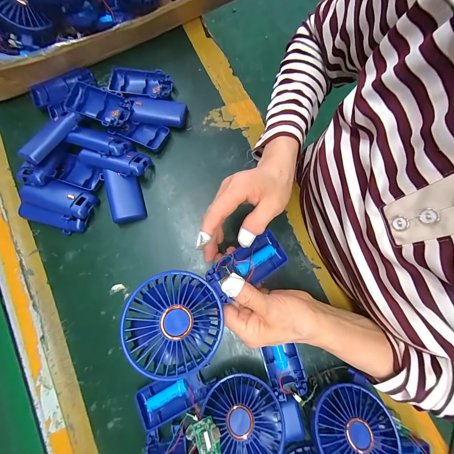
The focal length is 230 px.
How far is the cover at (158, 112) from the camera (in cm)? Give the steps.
Opposite edges: (132, 108), (187, 116)
Physical span ≈ 8.4 cm
Span in the image = √((187 − 132)² + (116 − 108)²) = 56 px
Depth = focal length × physical span ÷ span in the image = 230 × 8.4 ÷ 56 = 34.5 cm
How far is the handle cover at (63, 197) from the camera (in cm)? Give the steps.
Opposite edges: (22, 186), (92, 208)
Physical span ≈ 10.1 cm
Span in the image = √((92 − 22)² + (208 − 186)²) = 73 px
Depth = focal length × physical span ÷ span in the image = 230 × 10.1 ÷ 73 = 31.8 cm
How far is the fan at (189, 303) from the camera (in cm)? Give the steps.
Opposite edges: (121, 343), (287, 261)
Physical span ≈ 18.6 cm
Span in the image = √((287 − 121)² + (343 − 261)²) = 185 px
Depth = focal length × physical span ÷ span in the image = 230 × 18.6 ÷ 185 = 23.1 cm
